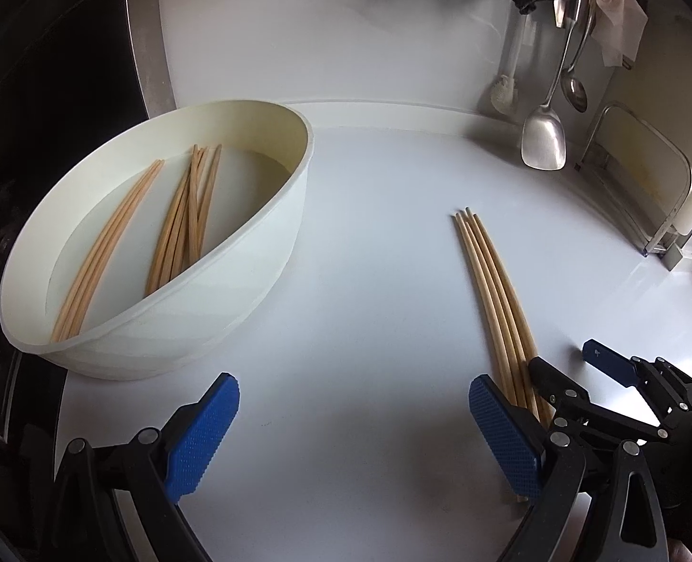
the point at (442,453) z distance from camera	0.134 m
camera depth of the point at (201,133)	0.266 m
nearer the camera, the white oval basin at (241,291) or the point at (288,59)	the white oval basin at (241,291)
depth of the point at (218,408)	0.090 m
